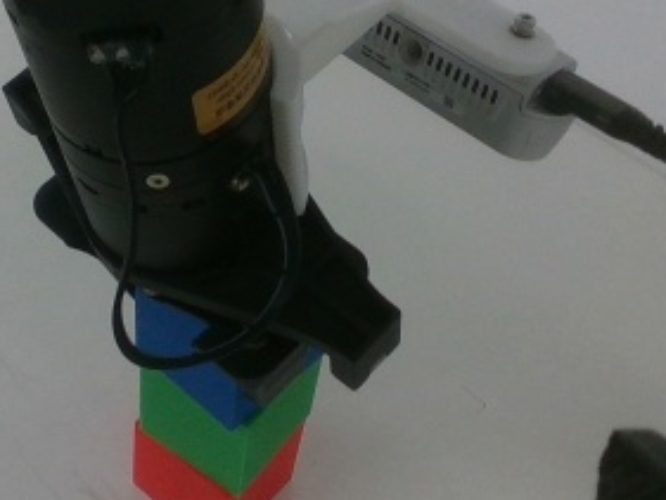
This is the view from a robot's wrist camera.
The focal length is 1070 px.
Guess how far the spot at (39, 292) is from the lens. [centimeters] 51.5 centimeters
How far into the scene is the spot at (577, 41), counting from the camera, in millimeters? 648 millimeters
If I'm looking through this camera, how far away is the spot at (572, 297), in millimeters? 576 millimeters
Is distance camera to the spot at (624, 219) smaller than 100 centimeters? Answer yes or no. Yes
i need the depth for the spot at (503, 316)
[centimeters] 55.9 centimeters
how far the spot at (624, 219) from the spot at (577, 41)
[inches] 4.3 inches
